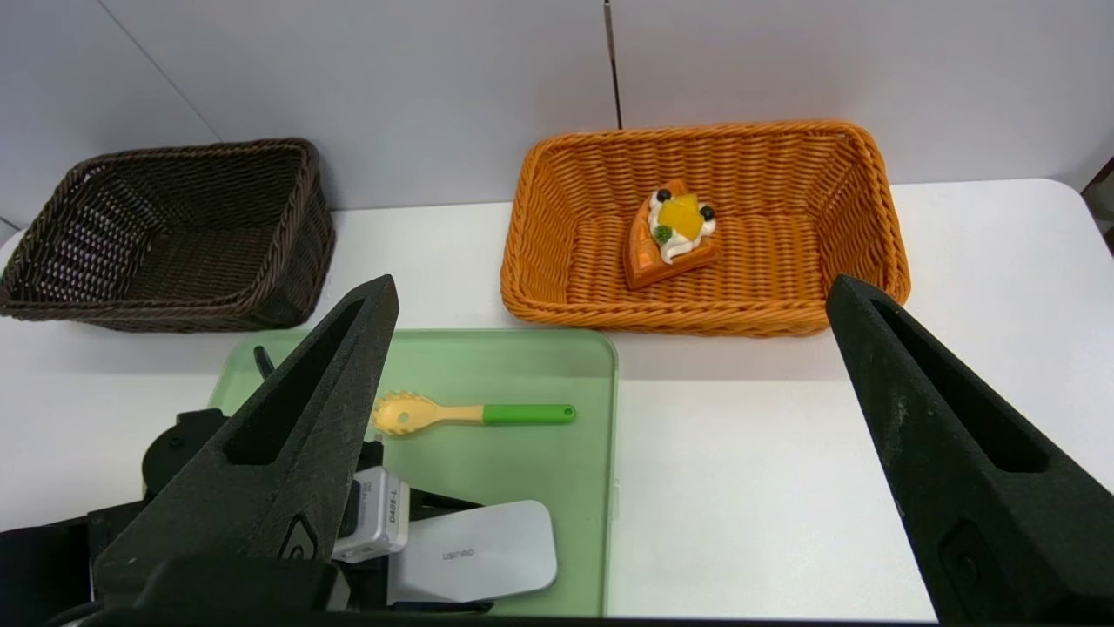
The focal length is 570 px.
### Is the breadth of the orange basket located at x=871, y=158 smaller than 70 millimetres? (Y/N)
N

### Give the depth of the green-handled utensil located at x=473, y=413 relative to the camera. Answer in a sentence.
The depth of the green-handled utensil located at x=473, y=413 is 46.9 centimetres.

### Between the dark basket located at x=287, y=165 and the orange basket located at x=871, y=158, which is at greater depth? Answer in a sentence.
Out of the dark basket located at x=287, y=165 and the orange basket located at x=871, y=158, the one further from the camera is the dark basket.

